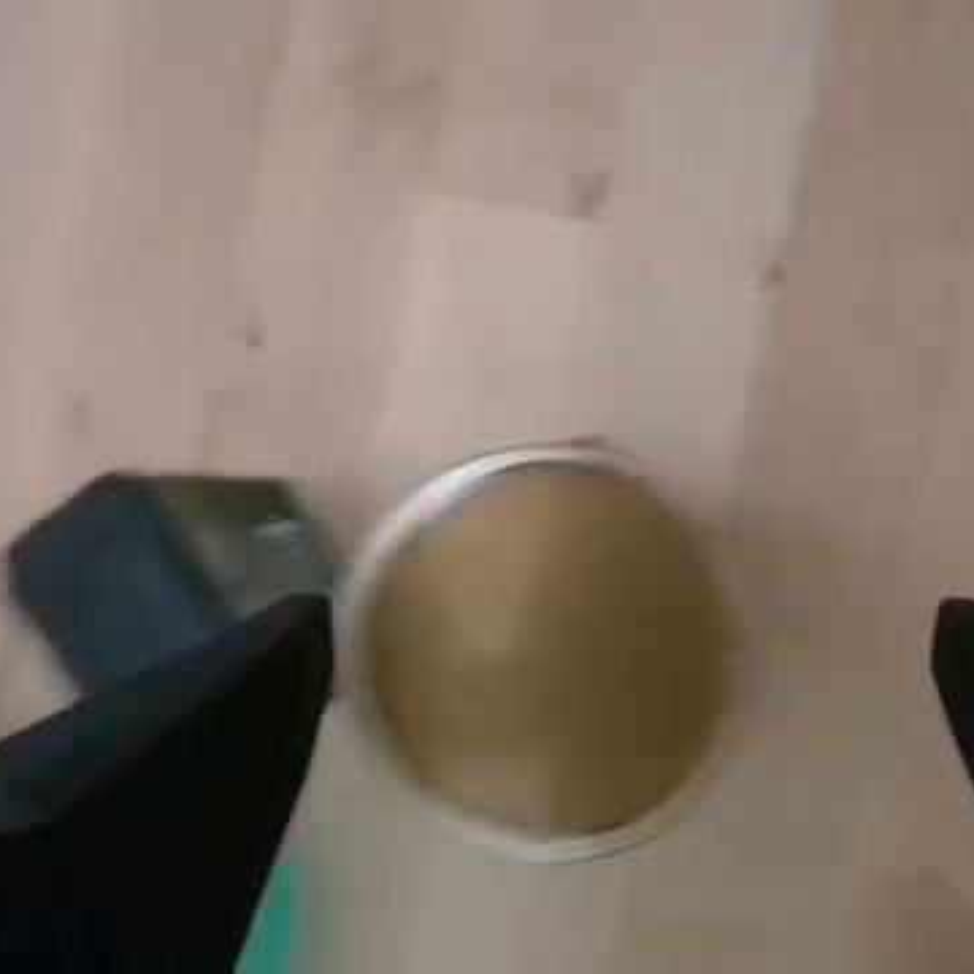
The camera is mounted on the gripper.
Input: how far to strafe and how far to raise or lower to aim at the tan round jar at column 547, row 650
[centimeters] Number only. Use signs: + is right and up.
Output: (-1.1, -0.6)
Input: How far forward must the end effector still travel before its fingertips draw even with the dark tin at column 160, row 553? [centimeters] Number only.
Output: 4.2
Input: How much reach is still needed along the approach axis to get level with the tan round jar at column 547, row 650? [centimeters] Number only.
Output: 1.0
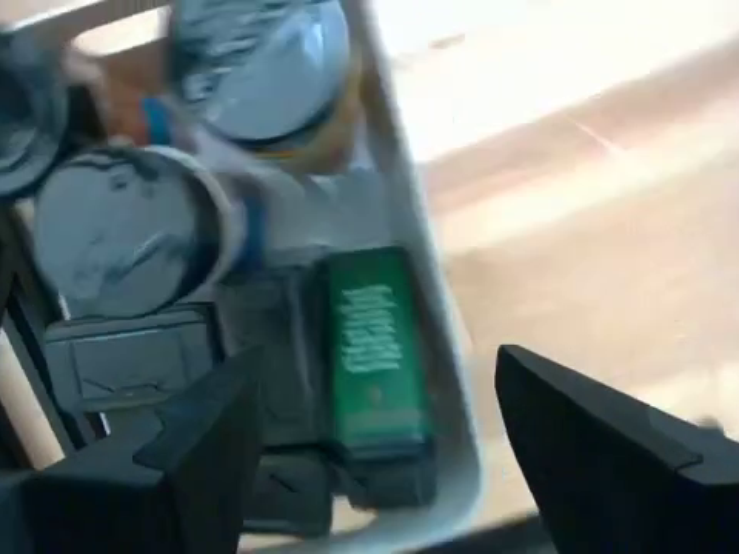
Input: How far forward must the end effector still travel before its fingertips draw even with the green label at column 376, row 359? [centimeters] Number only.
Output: 4.2
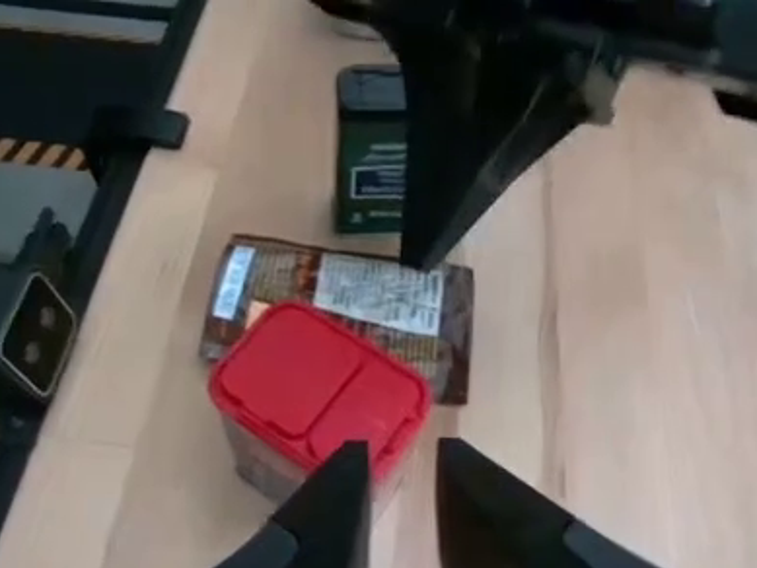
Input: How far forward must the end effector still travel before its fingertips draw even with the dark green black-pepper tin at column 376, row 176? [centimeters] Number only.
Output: 21.2
